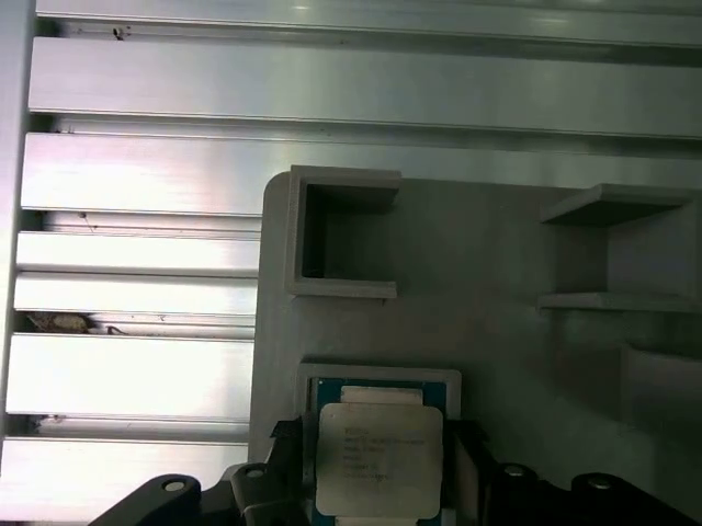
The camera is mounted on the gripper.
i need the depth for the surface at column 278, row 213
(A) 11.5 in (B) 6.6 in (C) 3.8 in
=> B
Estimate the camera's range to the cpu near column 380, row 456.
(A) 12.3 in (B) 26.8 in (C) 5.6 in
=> C
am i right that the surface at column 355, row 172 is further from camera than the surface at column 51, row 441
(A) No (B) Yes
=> A
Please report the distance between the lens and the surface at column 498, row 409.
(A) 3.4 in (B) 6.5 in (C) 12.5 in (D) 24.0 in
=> B
